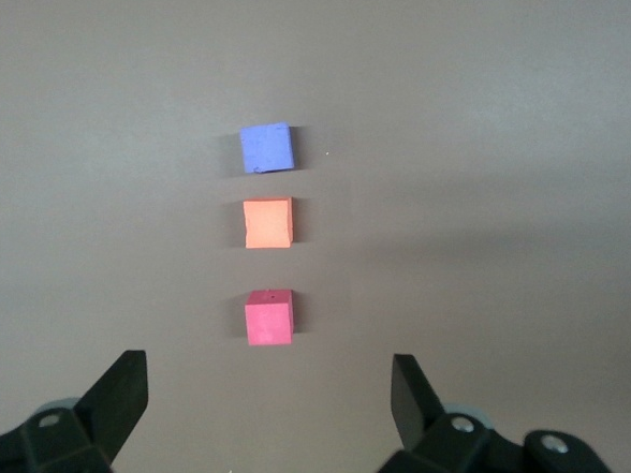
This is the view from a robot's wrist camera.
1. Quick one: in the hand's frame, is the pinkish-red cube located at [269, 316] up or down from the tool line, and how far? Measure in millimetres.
105 millimetres down
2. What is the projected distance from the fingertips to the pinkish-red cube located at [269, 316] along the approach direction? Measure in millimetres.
approx. 398 millimetres
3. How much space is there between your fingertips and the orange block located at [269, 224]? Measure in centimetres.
approx. 39.1 centimetres
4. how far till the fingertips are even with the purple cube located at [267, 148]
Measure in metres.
approx. 0.381 metres
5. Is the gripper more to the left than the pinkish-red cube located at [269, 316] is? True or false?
false
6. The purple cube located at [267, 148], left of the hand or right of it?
left
